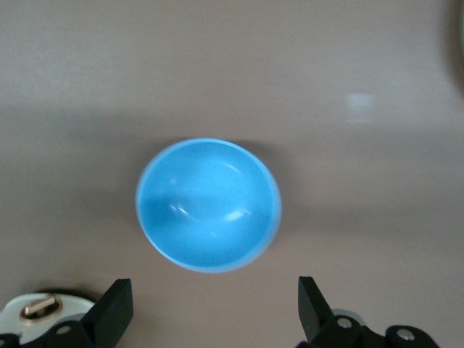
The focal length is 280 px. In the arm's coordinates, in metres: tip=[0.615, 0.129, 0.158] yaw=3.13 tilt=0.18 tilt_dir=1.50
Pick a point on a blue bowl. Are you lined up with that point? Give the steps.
Blue bowl: pixel (208, 199)
Where the gripper would land: (226, 197)
Gap right in the picture: about -0.020 m
Gap up in the picture: about -0.001 m
Picture right, in the arm's axes = (cos(yaw), sin(yaw)) = (cos(3.13), sin(3.13)) = (-1.000, 0.012)
Picture up, in the arm's axes = (-sin(yaw), cos(yaw)) = (-0.012, -1.000)
Move = gap right * picture right + gap up * picture up = -0.020 * (-1.000, 0.012) + (-0.001) * (-0.012, -1.000) = (0.020, 0.001) m
New position = tip + move = (0.615, 0.129) + (0.020, 0.001) = (0.635, 0.130) m
Distance to move = sqrt(0.020^2 + 0.001^2) = 0.02002 m
Lined up (within 0.02 m)? 0.02002 >= 0.02, so no
